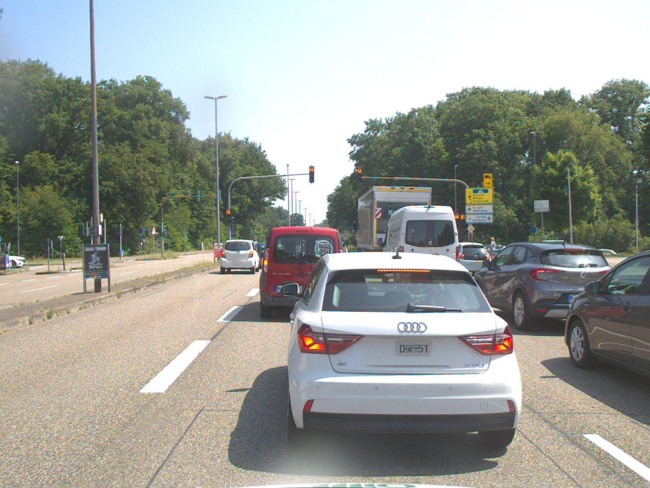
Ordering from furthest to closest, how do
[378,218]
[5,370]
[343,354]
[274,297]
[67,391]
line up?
1. [378,218]
2. [274,297]
3. [5,370]
4. [67,391]
5. [343,354]

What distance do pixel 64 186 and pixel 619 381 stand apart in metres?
76.1

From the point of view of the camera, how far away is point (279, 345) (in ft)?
32.2

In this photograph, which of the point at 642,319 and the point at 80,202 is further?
the point at 80,202

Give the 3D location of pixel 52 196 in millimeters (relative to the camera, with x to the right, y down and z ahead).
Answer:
(-30541, -5043, 73561)

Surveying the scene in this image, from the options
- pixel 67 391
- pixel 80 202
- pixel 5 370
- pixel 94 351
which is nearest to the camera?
pixel 67 391

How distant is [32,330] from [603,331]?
879 cm

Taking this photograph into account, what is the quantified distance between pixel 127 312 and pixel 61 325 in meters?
2.15

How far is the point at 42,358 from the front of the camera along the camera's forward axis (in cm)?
859

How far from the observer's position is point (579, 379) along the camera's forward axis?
24.7 ft

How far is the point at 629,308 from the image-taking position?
7.06 meters

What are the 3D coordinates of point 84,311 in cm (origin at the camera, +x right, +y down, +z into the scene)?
(-514, 138, 1409)

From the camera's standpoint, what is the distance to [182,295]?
1839 cm

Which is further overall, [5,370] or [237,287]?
[237,287]

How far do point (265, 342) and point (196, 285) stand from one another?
504 inches

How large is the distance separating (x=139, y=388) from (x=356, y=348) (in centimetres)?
327

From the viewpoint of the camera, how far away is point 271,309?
12.9 meters

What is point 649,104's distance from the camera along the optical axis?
1038 inches

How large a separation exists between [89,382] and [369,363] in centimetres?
386

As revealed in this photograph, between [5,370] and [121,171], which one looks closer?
[5,370]

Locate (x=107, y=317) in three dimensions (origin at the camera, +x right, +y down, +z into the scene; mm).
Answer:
(-4355, 1397, 13131)

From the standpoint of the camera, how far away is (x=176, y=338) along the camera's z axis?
1031 centimetres

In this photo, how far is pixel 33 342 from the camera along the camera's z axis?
384 inches
